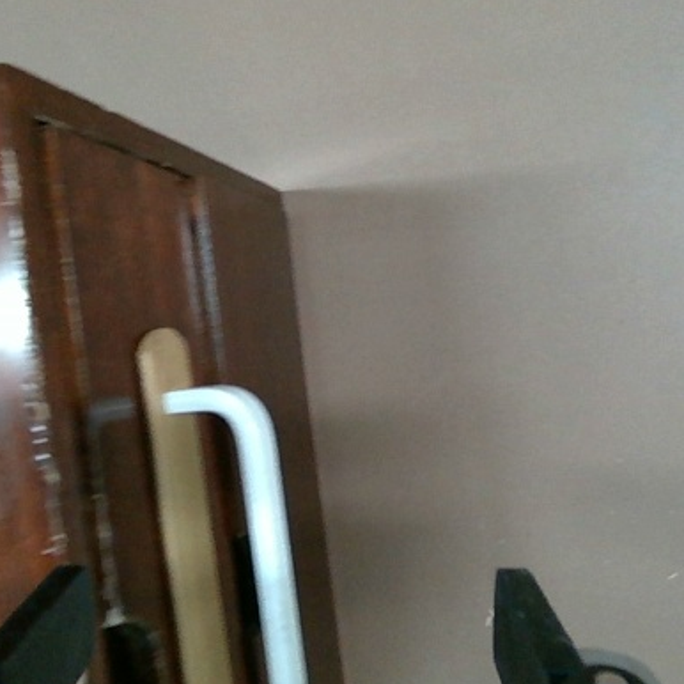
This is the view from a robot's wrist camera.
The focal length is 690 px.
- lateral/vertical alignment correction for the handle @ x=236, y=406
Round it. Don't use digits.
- left two centimetres, up four centimetres
